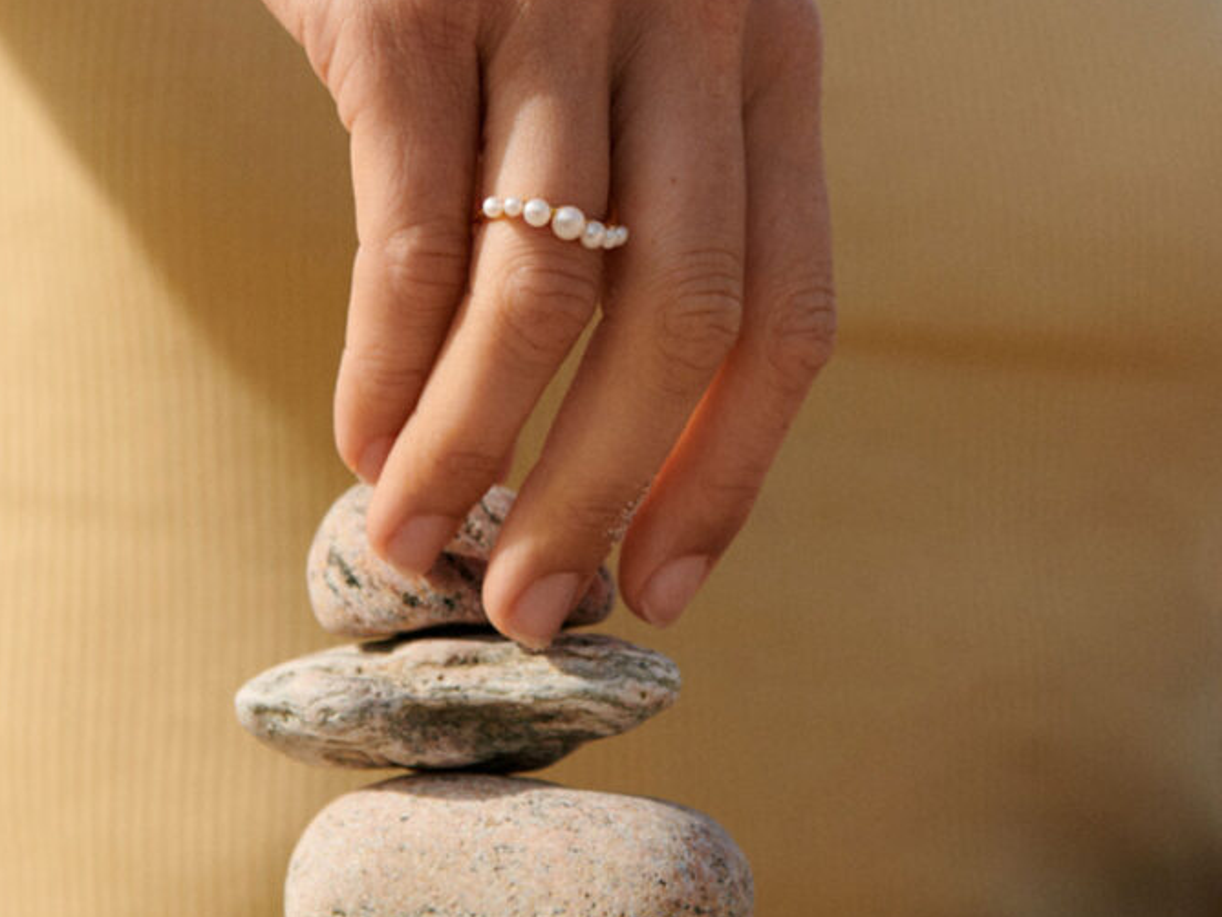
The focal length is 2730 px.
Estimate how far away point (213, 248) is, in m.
0.49
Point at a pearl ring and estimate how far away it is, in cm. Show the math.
Position in the image: (555, 218)
Edge pixels: (482, 202), (626, 238)
Size in pixels = sqrt((626 - 482)^2 + (238 - 202)^2) = 148 px
Actual size ≈ 2.0 cm
Distance = focal length * actual size / size in pixels = 2730 * 2.0 / 148 = 36.9 cm
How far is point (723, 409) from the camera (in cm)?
38.9
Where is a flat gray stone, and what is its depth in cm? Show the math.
Position in the image: (456, 700)
Edge pixels: (236, 711), (675, 689)
Size in pixels = sqrt((675 - 236)^2 + (711 - 689)^2) = 440 px
Actual size ≈ 6.4 cm
Distance = focal length * actual size / size in pixels = 2730 * 6.4 / 440 = 39.7 cm
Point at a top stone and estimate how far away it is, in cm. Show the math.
Position in the image: (407, 599)
Edge pixels: (308, 570), (611, 581)
Size in pixels = sqrt((611 - 308)^2 + (581 - 570)^2) = 303 px
Actual size ≈ 4.6 cm
Distance = focal length * actual size / size in pixels = 2730 * 4.6 / 303 = 41.4 cm
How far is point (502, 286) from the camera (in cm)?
36.1
